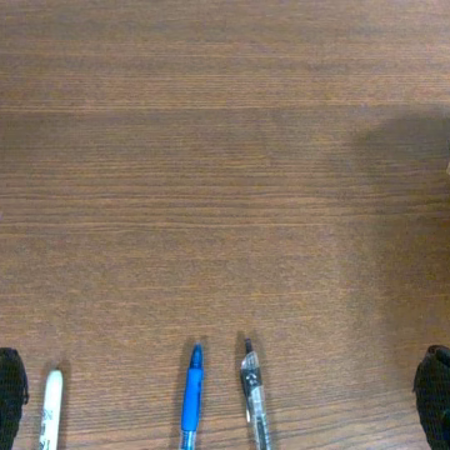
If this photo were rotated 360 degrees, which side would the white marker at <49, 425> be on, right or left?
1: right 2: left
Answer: 2
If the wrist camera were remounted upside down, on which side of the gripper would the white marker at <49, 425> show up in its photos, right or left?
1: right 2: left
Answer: 1
